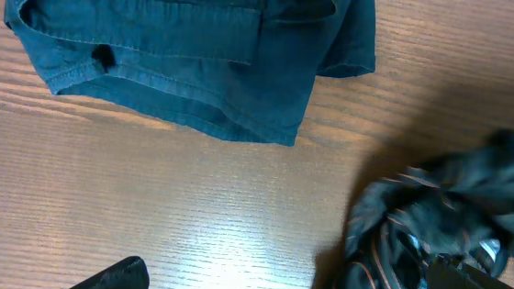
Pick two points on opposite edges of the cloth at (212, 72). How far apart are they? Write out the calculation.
Physical size ≈ 26.8 cm
Opposite edges: (38, 72), (366, 72)
Apparent size = 366 - 38 = 328 px
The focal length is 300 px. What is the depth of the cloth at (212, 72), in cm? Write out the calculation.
Depth = focal length * physical size / apparent size = 300 * 26.8 / 328 = 24.5 cm
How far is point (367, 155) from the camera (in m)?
0.295
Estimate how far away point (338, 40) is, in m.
0.261
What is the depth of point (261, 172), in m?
0.286
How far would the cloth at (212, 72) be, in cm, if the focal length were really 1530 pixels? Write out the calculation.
Depth = focal length * physical size / apparent size = 1530 * 26.8 / 328 = 125.0 cm
